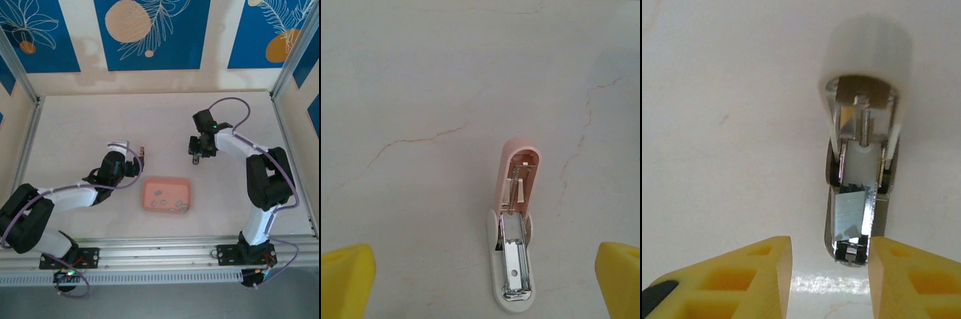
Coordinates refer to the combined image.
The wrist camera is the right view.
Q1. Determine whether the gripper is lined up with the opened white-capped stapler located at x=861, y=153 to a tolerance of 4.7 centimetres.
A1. yes

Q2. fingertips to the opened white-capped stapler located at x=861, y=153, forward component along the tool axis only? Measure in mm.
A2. 31

